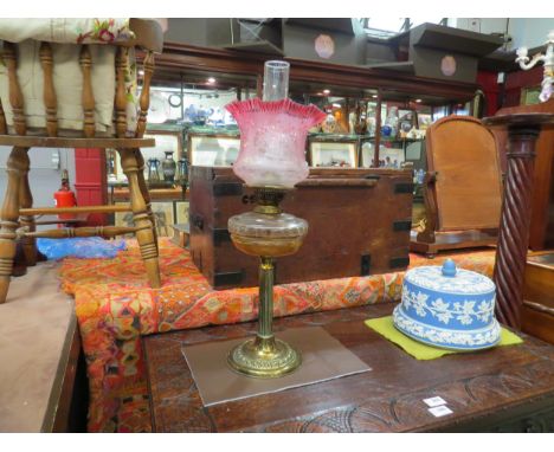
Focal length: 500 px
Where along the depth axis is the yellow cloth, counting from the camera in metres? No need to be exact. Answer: 1.3
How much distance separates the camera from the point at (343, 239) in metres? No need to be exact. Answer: 1.5
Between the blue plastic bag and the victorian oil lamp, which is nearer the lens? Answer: victorian oil lamp
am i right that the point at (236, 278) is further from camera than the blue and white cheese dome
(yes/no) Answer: Yes.
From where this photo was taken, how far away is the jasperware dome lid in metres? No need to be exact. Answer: 1.3
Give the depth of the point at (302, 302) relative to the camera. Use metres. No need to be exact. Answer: 1.5
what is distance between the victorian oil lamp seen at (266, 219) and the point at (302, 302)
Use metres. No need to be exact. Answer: 0.5
